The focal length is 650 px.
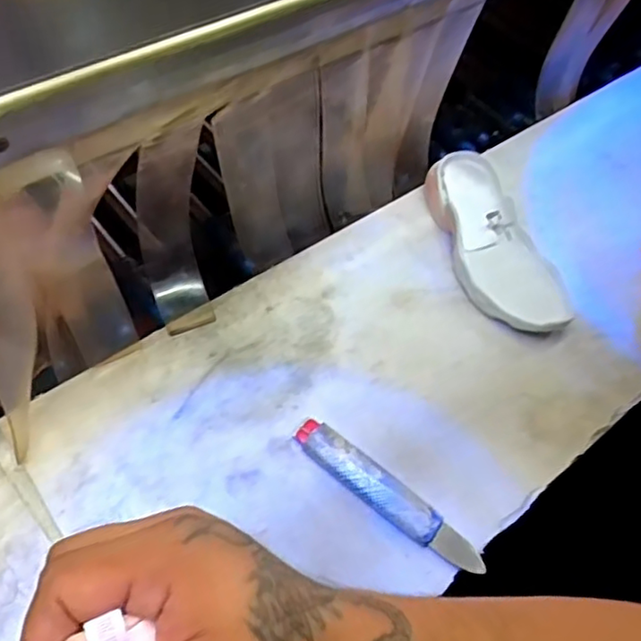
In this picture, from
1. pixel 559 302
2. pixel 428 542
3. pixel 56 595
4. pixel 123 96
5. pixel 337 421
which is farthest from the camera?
pixel 559 302

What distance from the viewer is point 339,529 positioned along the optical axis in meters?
0.462

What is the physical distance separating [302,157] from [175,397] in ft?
0.738

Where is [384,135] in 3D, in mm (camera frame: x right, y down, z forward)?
(58, -168, 586)

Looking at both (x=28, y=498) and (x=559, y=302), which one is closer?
(x=28, y=498)

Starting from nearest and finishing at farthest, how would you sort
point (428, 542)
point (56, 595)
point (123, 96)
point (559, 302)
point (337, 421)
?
point (56, 595), point (123, 96), point (428, 542), point (337, 421), point (559, 302)

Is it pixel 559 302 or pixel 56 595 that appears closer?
pixel 56 595

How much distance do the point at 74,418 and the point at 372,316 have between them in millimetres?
261

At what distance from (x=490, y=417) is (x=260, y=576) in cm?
33.5

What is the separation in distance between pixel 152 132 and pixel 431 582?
0.354 metres

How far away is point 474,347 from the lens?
1.807 feet

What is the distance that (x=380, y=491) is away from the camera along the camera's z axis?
18.64 inches

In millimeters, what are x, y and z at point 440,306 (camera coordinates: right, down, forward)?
(107, -12, 579)

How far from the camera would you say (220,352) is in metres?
0.539

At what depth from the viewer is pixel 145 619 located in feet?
0.767

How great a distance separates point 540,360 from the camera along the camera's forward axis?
1.806 feet

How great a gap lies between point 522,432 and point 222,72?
0.355 m

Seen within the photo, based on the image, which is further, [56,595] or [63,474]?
[63,474]

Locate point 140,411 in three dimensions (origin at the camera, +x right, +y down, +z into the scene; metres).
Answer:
(-0.140, 0.070, 0.501)

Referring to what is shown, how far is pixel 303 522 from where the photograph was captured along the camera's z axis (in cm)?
46.2

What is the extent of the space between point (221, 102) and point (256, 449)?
0.251 m

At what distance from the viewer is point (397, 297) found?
59.0 centimetres

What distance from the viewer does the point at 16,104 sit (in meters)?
0.339
